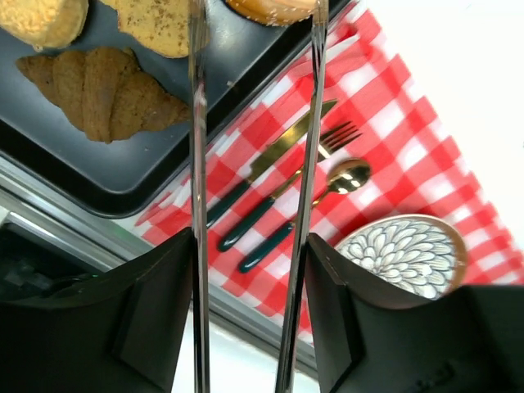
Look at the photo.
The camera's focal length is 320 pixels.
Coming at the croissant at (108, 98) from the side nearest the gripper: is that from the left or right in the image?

right

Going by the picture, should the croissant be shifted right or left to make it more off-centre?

left

